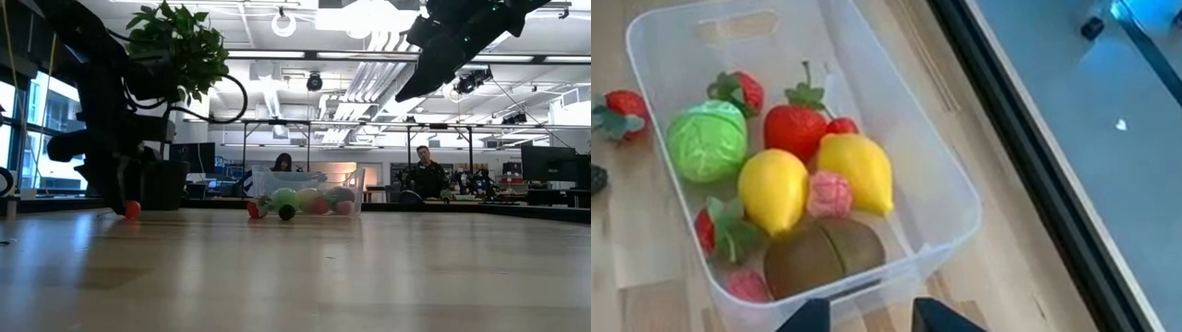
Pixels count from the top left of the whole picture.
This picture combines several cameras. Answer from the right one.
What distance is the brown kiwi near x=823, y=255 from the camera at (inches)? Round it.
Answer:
around 12 inches
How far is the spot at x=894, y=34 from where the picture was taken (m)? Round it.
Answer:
around 0.48 metres
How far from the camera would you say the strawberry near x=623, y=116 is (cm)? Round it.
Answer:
around 34 centimetres
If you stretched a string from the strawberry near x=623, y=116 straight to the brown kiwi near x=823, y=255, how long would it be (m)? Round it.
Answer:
around 0.16 metres
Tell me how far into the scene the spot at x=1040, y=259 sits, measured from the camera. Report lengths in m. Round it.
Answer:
around 0.38 metres
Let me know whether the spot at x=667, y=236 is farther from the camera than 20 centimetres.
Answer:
yes
